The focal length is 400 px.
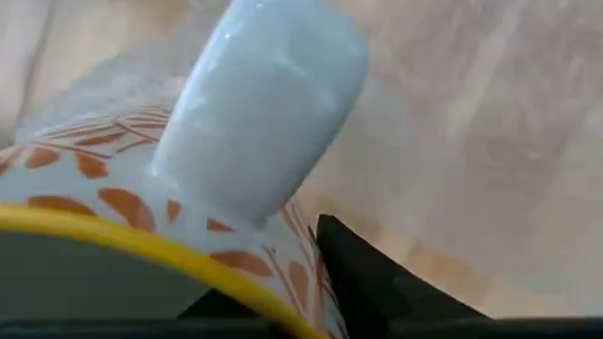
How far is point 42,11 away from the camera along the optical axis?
0.340 metres

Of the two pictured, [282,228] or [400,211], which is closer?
[282,228]

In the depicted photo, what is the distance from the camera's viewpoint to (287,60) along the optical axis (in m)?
0.068

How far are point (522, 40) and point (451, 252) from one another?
11.7cm

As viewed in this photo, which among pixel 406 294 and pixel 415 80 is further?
pixel 415 80

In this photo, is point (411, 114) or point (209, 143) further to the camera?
point (411, 114)

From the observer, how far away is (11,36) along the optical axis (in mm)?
355

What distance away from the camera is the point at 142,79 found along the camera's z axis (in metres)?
0.301

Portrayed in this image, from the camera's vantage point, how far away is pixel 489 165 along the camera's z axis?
0.722 ft

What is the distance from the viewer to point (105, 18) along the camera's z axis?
0.315 m

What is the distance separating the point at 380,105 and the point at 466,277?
0.346 ft

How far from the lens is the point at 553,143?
210 millimetres

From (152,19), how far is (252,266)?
0.945 feet

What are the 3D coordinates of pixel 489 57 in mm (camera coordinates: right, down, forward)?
(99, -59, 220)

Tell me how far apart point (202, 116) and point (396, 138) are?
18.2cm

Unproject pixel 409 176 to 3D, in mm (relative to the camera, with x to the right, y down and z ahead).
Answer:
(60, 4, 234)

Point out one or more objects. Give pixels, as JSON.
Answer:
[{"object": "orange-leaf mug", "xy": [117, 206]}]

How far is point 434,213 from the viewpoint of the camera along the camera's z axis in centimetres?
23.0
